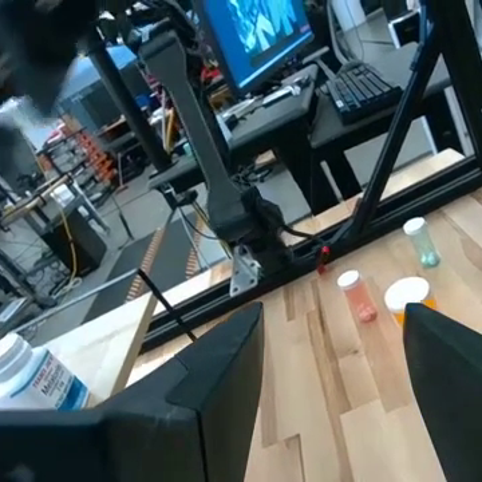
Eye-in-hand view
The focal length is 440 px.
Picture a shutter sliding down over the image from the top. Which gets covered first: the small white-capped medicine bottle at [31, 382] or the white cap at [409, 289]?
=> the white cap
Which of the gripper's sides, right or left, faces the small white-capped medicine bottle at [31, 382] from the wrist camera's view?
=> left
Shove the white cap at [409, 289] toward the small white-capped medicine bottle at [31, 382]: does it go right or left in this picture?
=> left
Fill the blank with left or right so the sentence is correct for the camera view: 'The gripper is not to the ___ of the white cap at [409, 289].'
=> right
